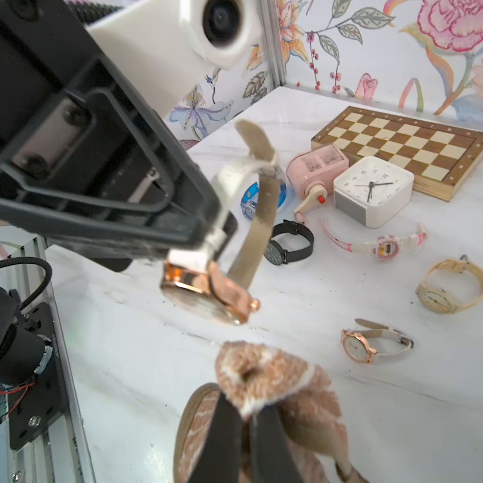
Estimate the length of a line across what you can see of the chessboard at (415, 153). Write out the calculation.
Real size ≈ 24.5 cm
Opposite edges: (321, 130), (474, 168)
Size in pixels = sqrt((474 - 321)^2 + (168 - 130)^2) = 158 px
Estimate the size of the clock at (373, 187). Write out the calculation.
Real size ≈ 9.6 cm
Opposite edges: (355, 218), (388, 162)
Size in pixels = sqrt((388 - 355)^2 + (218 - 162)^2) = 65 px
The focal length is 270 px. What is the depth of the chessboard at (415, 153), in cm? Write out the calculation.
Depth = focal length * real size / size in pixels = 270 * 24.5 / 158 = 41.9 cm
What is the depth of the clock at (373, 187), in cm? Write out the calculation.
Depth = focal length * real size / size in pixels = 270 * 9.6 / 65 = 39.9 cm
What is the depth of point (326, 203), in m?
0.443
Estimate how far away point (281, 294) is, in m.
0.363
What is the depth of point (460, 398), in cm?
24.8
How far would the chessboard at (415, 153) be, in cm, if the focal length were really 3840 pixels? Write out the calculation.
Depth = focal length * real size / size in pixels = 3840 * 24.5 / 158 = 595.4 cm
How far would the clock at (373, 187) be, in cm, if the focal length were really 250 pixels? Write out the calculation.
Depth = focal length * real size / size in pixels = 250 * 9.6 / 65 = 36.9 cm
